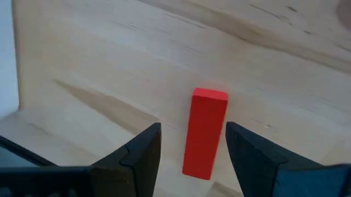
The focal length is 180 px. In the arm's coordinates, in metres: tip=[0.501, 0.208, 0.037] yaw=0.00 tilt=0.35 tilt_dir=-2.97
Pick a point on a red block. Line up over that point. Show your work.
Red block: pixel (205, 132)
Where the gripper would land: (203, 114)
Error right in the image ≈ 0.003 m
Error up in the image ≈ -0.015 m
Image right, in the arm's axes = (cos(yaw), sin(yaw)) = (cos(0.00), sin(0.00)) = (1.000, 0.000)
Image up, in the arm's axes = (-sin(yaw), cos(yaw)) = (0.000, 1.000)
Move = error right · image right + error up · image up = 0.003 · (1.000, 0.000) + (-0.015) · (0.000, 1.000) = (0.003, -0.015) m
New position = tip + move = (0.501, 0.208) + (0.003, -0.015) = (0.504, 0.193) m
Distance to move = √(0.003² + (-0.015)²) = 0.015 m
Lined up already (within 0.02 m)? 0.015 < 0.02, so yes
